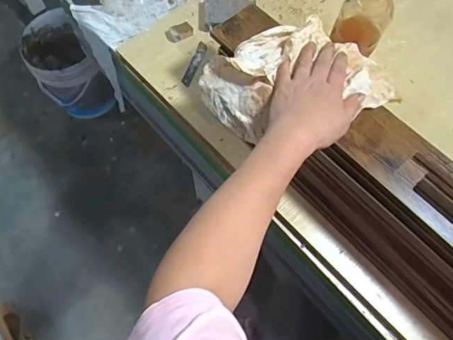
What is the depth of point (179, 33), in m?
0.738
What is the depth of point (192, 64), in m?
0.716
